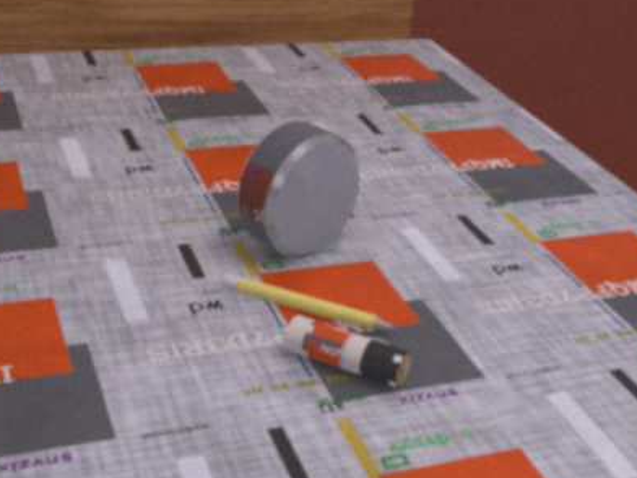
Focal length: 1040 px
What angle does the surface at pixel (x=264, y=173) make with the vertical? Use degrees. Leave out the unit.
32
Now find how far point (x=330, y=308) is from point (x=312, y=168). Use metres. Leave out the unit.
0.095
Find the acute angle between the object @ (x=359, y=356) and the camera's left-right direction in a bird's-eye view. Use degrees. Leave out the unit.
28
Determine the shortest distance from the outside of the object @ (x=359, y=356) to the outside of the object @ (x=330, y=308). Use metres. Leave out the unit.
0.028
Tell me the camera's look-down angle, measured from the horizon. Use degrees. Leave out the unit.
27
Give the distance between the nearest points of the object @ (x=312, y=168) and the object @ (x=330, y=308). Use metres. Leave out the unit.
0.031
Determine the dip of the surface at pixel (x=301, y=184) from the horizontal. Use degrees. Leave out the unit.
90
